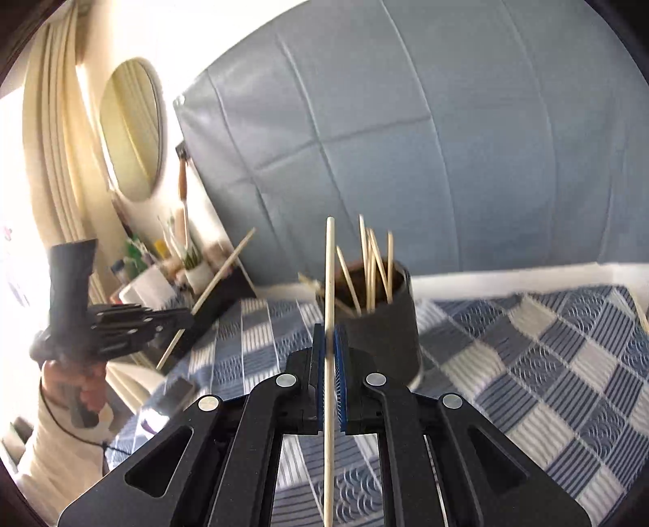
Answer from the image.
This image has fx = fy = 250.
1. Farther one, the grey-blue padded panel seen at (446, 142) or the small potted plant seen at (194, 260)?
The small potted plant is farther.
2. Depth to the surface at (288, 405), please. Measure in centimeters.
Roughly 7.4cm.
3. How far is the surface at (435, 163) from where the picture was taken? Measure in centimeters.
Roughly 35.9cm.
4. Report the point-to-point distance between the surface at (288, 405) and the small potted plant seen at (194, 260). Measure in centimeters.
My estimate is 68.4cm.
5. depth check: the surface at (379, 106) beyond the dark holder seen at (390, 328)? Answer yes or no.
Yes
